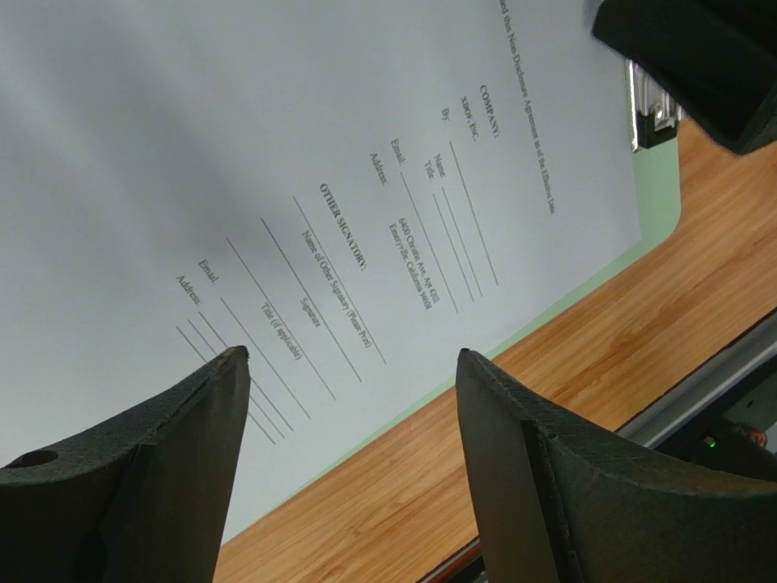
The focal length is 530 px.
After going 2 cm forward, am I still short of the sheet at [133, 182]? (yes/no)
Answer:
Yes
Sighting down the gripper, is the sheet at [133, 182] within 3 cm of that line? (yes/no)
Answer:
No
